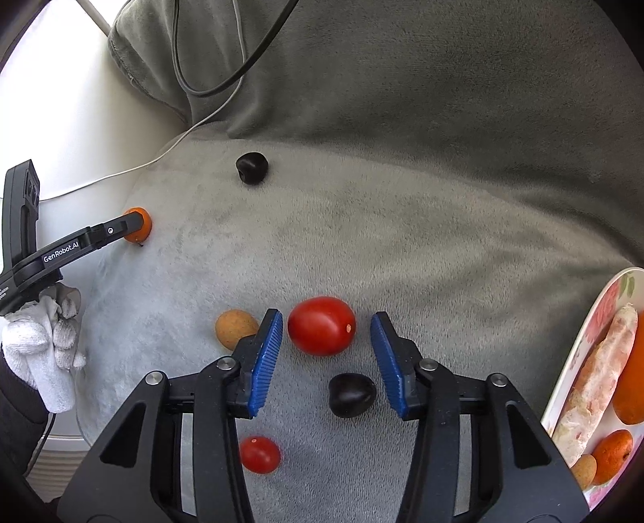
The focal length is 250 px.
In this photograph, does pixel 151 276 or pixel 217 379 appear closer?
pixel 217 379

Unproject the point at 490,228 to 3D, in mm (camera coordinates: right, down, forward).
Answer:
(96, -14, 119)

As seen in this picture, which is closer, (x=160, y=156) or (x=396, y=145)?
(x=396, y=145)

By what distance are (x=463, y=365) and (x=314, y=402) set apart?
81 millimetres

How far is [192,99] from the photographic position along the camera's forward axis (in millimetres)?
215

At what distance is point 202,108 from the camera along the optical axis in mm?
227

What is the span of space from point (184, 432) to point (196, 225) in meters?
0.170

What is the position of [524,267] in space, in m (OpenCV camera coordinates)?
(0.113, 0.008, 0.106)

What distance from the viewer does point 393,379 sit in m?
0.069

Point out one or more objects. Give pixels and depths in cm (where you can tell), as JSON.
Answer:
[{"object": "back cushion", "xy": [403, 80], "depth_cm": 11.9}, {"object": "plate", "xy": [603, 305]}]

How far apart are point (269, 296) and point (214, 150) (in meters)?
0.164

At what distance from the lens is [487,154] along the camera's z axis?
0.134 meters

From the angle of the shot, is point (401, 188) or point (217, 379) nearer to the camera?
point (217, 379)

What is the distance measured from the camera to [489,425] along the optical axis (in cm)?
4.2

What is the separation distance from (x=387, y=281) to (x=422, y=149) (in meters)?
0.106

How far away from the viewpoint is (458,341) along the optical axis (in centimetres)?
10.8

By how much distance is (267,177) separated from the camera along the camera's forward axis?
0.180 metres

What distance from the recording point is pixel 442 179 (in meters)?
0.143
